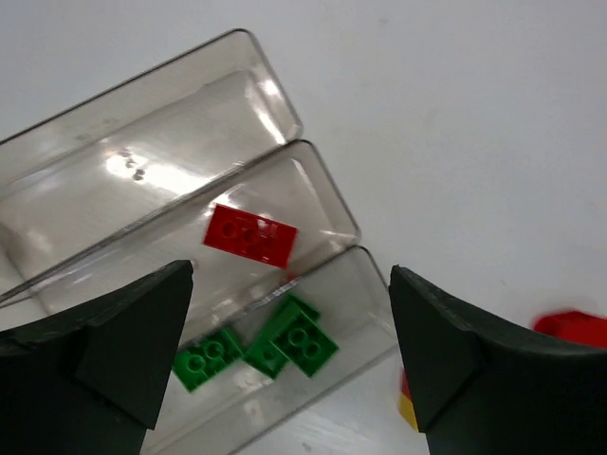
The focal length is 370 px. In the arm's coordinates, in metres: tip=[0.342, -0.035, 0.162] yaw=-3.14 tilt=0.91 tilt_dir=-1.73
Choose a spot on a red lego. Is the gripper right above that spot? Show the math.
Red lego: pixel (239, 232)
Where the gripper would land: (261, 256)
Gap right in the image ≈ -0.017 m
Gap up in the image ≈ 0.017 m
Image right, in the arm's axes = (cos(yaw), sin(yaw)) = (cos(-3.14), sin(-3.14)) = (-1.000, -0.002)
Image up, in the arm's axes = (-sin(yaw), cos(yaw)) = (0.002, -1.000)
Move = gap right × image right + gap up × image up = -0.017 × (-1.000, -0.002) + 0.017 × (0.002, -1.000) = (0.017, -0.017) m
New position = tip + move = (0.342, -0.035) + (0.017, -0.017) = (0.359, -0.052) m
Length of the move = √(0.017² + (-0.017)²) = 0.024 m
Lined up (within 0.02 m)? 0.024 ≥ 0.02, so no
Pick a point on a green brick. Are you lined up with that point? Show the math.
Green brick: pixel (205, 359)
Where the gripper would land: (261, 256)
Gap right in the image ≈ -0.040 m
Gap up in the image ≈ -0.075 m
Image right, in the arm's axes = (cos(yaw), sin(yaw)) = (cos(-3.14), sin(-3.14)) = (-1.000, -0.002)
Image up, in the arm's axes = (-sin(yaw), cos(yaw)) = (0.002, -1.000)
Move = gap right × image right + gap up × image up = -0.040 × (-1.000, -0.002) + (-0.075) × (0.002, -1.000) = (0.040, 0.075) m
New position = tip + move = (0.342, -0.035) + (0.040, 0.075) = (0.382, 0.040) m
Length of the move = √(0.040² + 0.075²) = 0.085 m
Lined up (within 0.02 m)? 0.085 ≥ 0.02, so no
